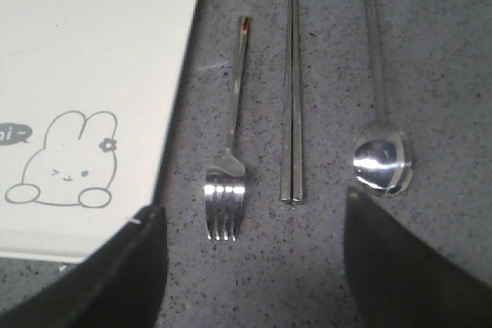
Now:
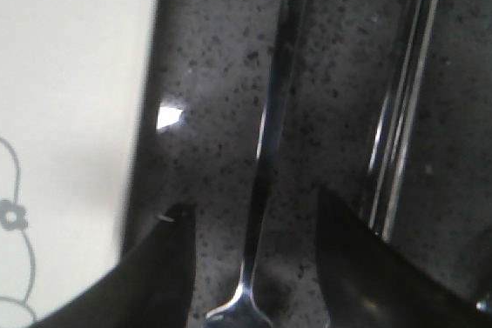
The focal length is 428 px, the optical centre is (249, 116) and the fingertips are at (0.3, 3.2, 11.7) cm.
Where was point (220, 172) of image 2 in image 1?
[214, 118]
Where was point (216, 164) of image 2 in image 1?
[211, 115]
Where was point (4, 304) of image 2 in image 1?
[95, 191]
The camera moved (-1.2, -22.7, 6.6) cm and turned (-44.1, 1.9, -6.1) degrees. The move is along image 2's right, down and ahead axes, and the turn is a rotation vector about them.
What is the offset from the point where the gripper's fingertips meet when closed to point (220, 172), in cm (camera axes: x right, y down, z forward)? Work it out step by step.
Match in image 1: (214, 118)
Lens distortion: small
With the camera's turn undone = (214, 118) rotated by (44.1, -1.9, 6.1) degrees = (205, -302)
Disparity in y = -302 − 172 = -474 px
Pixels from centre = -302 − 116 = -418 px
Depth = (focal length × move down − pixels from centre × move ahead) / disparity = (428 × (-22.7) − (-418) × 6.6) / (-474) = (-9715.6 − (-2758.8)) / (-474) = -6956.8 / (-474) = 14.7 cm
Right of the camera = (x − centre x) × depth / focal length = (220 − 249) × 14.7 / 428 = -1.0 cm
Down from the camera = (y − centre y) × depth / focal length = (172 − 116) × 14.7 / 428 = 1.9 cm
Offset = (right, down, depth) − fingertips = (-1.0, 1.9, 14.7) − (0.3, 3.2, 11.7) = (-1.3, -1.3, 3.0) cm
Between the fingers? no
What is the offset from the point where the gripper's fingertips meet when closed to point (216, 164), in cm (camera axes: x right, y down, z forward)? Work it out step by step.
Match in image 1: (211, 115)
Lens distortion: small
With the camera's turn undone = (211, 115) rotated by (44.1, -1.9, 6.1) degrees = (201, -309)
Disparity in y = -309 − 164 = -473 px
Pixels from centre = -309 − 116 = -425 px
Depth = (focal length × move down − pixels from centre × move ahead) / disparity = (428 × (-22.7) − (-425) × 6.6) / (-473) = (-9715.6 − (-2805)) / (-473) = -6910.6 / (-473) = 14.6 cm
Right of the camera = (x − centre x) × depth / focal length = (216 − 249) × 14.6 / 428 = -1.1 cm
Down from the camera = (y − centre y) × depth / focal length = (164 − 116) × 14.6 / 428 = 1.6 cm
Offset = (right, down, depth) − fingertips = (-1.1, 1.6, 14.6) − (0.3, 3.2, 11.7) = (-1.4, -1.6, 2.9) cm
Between the fingers? no
